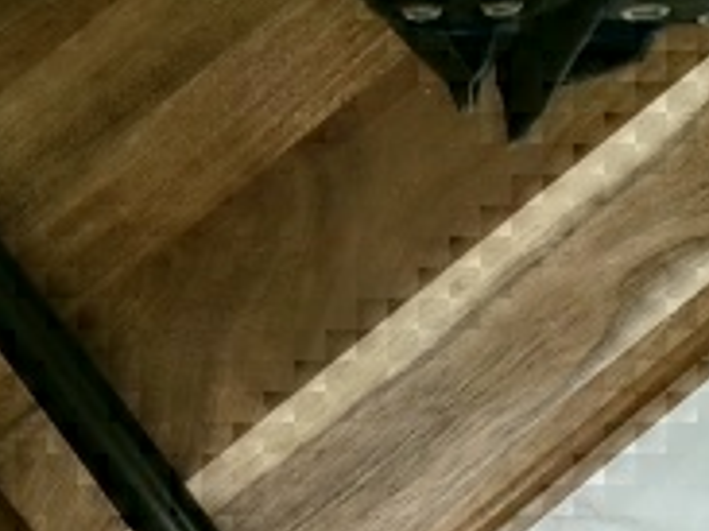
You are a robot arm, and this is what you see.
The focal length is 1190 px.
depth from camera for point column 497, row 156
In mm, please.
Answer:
454 mm.
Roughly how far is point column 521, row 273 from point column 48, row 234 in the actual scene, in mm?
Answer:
176 mm.
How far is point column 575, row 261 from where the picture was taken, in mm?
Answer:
449 mm.
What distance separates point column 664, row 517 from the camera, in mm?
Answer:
444 mm.
